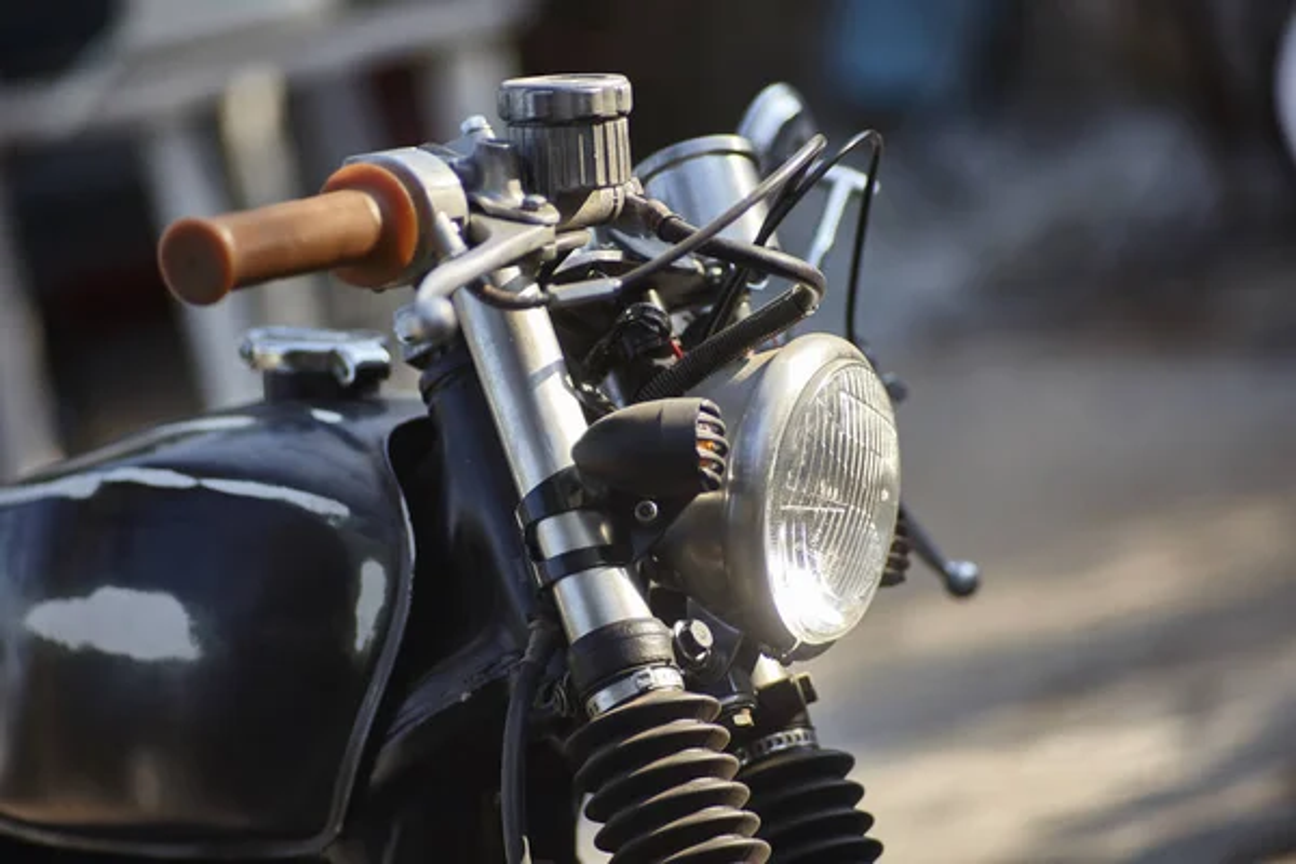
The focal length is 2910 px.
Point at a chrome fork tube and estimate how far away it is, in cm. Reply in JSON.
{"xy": [545, 448], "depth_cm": 152.5}
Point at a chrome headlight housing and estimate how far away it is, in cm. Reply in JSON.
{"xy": [795, 497], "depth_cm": 153.3}
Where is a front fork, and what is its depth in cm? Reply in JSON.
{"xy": [610, 629], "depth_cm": 150.1}
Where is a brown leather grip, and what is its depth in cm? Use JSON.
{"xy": [297, 238], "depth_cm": 145.2}
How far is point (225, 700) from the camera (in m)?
1.70
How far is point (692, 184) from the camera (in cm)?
175.3
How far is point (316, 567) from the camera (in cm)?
170.2
